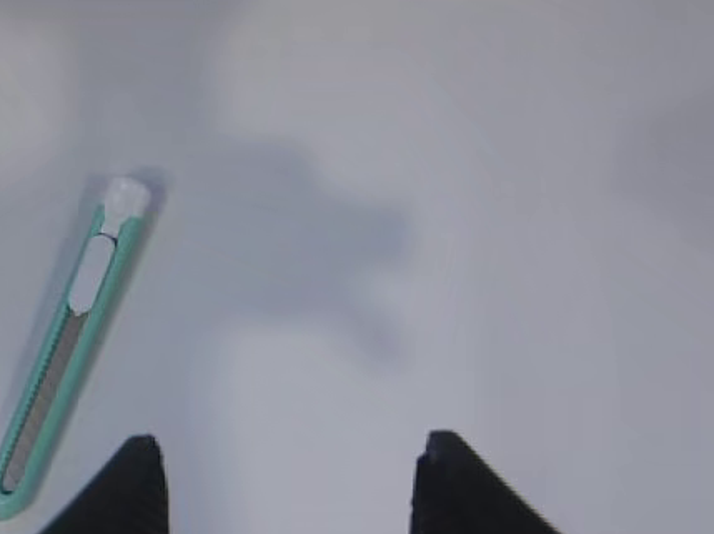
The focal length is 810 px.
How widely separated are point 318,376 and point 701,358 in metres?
0.139

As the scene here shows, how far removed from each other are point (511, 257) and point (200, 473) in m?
0.138

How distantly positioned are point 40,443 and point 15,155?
105mm

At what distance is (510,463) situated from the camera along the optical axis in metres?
0.299

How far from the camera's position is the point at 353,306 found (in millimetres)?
299

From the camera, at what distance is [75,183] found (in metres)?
0.295

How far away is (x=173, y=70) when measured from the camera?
301mm

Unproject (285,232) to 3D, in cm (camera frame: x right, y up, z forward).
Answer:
(-2.6, 1.3, 29.9)

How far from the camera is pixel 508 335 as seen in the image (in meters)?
0.303

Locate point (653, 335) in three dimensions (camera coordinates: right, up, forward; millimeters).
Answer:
(107, -25, 306)

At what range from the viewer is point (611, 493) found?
30.1cm

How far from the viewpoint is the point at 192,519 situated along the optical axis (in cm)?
28.9

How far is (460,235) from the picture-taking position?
30.4 cm

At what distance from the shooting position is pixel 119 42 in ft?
0.985

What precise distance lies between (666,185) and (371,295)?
0.115 metres

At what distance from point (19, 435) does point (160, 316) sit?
64 mm

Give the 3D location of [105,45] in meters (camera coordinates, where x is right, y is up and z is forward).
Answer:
(-0.093, 0.082, 0.300)

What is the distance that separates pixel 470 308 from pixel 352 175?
2.57 inches
